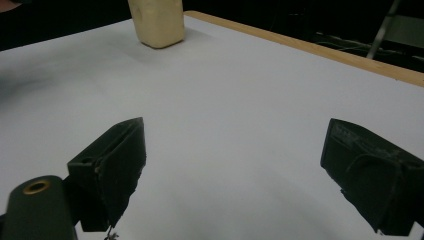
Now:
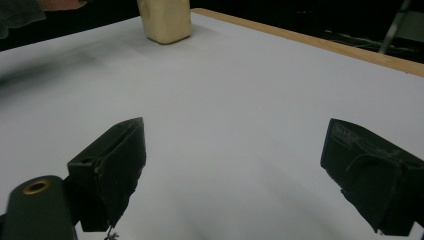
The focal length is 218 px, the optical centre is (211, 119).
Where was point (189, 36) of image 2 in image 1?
[182, 40]
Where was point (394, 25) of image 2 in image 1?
[382, 28]
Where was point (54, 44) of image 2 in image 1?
[43, 47]
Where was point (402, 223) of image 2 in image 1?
on the gripper
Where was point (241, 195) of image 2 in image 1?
[236, 206]
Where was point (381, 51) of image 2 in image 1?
[370, 54]
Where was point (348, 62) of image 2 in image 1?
[340, 68]
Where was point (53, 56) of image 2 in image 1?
[42, 60]
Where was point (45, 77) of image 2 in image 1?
[33, 82]
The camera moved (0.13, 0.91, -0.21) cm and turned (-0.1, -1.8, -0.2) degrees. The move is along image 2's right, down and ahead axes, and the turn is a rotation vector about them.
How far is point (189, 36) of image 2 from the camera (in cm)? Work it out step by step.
Match in image 1: (182, 40)
Lens distortion: small
Corrected for the turn = (182, 40) rotated by (0.1, 1.8, 0.2) degrees = (189, 40)
Parallax in y = 40 − 36 = 4 px, too small to triangulate
Estimated depth ≈ 46.9 cm
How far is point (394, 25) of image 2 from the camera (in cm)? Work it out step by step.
Match in image 1: (382, 28)
Lens distortion: small
Corrected for the turn = (382, 28) rotated by (0.1, 1.8, 0.2) degrees = (394, 26)
Parallax in y = 26 − 25 = 1 px, too small to triangulate
Estimated depth ≈ 128.4 cm
